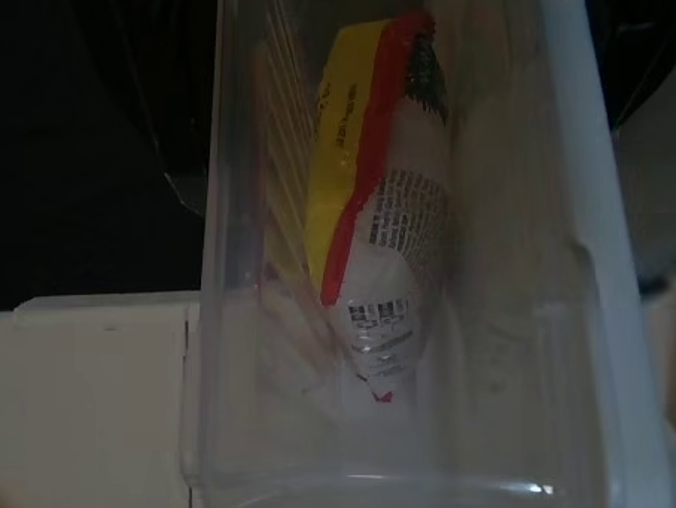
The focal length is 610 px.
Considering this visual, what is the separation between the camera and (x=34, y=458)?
1.315 ft

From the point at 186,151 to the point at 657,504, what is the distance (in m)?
0.07

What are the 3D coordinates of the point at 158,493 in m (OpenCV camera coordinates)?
(-0.122, 0.162, 0.397)

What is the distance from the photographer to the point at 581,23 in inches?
2.84

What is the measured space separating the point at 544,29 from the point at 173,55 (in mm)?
45

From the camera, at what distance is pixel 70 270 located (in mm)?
424

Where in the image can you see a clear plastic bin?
[576,301]

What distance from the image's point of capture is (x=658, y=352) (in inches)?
16.20

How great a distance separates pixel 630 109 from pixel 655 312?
14.83 inches

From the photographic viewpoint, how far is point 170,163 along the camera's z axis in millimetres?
82

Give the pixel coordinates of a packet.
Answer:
[378, 249]

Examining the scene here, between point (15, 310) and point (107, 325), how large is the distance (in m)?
0.07

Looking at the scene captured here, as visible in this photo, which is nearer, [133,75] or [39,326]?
[133,75]

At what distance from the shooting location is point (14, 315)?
417 mm

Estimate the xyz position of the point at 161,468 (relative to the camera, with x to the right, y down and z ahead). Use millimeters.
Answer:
(-120, 146, 400)

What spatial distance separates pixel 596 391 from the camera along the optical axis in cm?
6.4

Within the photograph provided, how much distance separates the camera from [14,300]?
0.42 meters

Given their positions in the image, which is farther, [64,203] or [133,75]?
[64,203]
